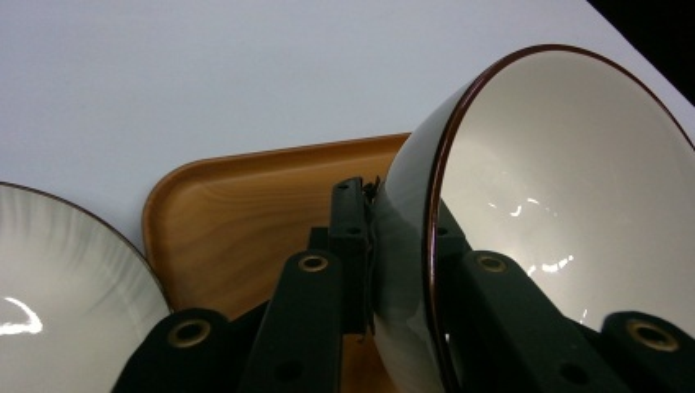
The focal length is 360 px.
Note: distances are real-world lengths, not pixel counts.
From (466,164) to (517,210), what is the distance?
0.113ft

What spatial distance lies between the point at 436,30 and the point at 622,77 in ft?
0.943

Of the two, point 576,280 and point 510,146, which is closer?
point 510,146

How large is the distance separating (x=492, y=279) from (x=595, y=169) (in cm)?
10.0

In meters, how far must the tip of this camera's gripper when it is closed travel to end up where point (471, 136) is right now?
0.053

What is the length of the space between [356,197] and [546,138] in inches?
3.32

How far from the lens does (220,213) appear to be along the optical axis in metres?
0.188

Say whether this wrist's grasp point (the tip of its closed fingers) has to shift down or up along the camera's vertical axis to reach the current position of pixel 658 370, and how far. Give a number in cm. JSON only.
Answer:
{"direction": "down", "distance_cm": 1.7}

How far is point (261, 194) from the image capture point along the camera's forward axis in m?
0.202

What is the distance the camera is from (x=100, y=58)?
22.2 cm

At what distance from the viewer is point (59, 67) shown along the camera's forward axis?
210 millimetres

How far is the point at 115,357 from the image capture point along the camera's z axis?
0.133 meters

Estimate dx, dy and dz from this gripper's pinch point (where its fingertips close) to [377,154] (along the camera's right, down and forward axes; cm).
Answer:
(1.1, -3.6, 12.7)

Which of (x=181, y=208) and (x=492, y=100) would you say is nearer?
(x=492, y=100)

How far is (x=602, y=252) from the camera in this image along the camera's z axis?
5.71 inches

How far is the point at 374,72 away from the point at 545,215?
7.45 inches

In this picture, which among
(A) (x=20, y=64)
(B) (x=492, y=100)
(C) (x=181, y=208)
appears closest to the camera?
(B) (x=492, y=100)

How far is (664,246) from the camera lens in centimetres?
12.7

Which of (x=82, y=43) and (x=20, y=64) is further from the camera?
(x=82, y=43)

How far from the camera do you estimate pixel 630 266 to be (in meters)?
0.138

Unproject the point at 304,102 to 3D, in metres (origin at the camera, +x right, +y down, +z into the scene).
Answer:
(-0.031, -0.067, 0.252)

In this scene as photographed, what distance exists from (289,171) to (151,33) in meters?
0.144

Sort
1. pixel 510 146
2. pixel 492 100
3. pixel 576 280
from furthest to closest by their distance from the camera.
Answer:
1. pixel 576 280
2. pixel 510 146
3. pixel 492 100

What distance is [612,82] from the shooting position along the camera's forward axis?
10.9 centimetres

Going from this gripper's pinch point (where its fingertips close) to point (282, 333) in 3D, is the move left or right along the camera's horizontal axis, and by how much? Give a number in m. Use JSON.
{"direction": "left", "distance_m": 0.019}

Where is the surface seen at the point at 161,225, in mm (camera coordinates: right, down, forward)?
(-91, 14, 174)

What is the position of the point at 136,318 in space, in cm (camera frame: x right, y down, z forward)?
(-8.1, 4.7, 13.6)
